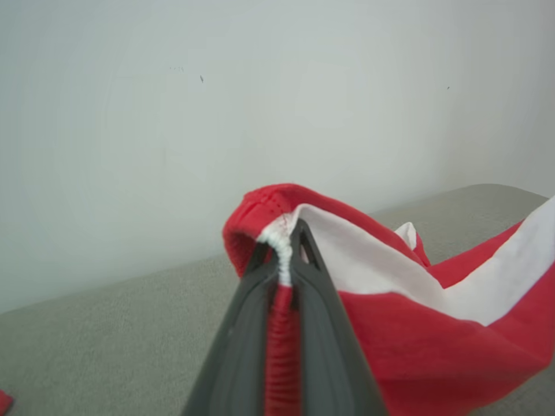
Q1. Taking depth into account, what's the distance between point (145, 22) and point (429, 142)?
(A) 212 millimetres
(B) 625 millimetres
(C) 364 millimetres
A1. B

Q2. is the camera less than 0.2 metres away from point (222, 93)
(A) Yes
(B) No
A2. B

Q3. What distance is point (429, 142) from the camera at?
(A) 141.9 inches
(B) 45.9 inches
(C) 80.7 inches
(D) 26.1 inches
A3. D

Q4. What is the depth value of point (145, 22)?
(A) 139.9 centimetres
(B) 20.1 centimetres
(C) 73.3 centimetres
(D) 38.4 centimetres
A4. D

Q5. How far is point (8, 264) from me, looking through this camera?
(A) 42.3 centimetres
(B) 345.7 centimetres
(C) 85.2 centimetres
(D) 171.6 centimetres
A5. A

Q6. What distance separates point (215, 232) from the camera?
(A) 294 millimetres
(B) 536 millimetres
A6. B

